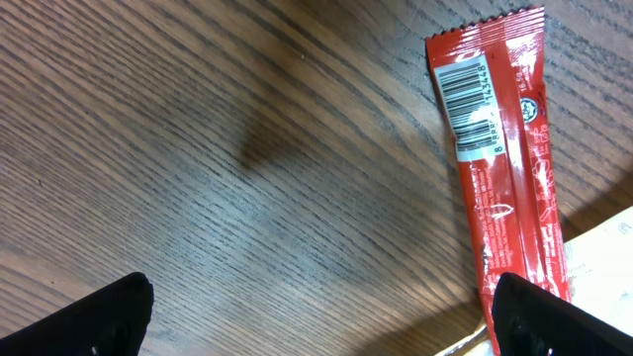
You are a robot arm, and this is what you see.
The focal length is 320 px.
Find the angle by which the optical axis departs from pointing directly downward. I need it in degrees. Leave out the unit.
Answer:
22
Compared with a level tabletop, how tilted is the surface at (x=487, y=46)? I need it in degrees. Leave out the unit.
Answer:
15
